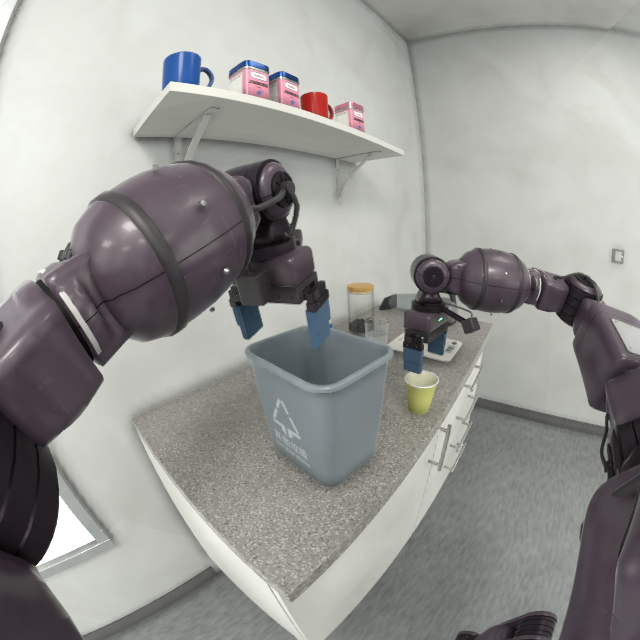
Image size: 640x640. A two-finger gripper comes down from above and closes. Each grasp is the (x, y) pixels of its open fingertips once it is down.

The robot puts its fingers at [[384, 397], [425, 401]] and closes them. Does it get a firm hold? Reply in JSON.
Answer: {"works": false, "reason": "slips"}

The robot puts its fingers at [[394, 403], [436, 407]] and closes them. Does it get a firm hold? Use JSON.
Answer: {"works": false, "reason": "misses"}

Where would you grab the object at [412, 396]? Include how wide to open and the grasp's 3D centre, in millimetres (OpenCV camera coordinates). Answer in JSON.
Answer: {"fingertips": [[399, 394], [439, 398]], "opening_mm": 88, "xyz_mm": [212, 164, 588]}

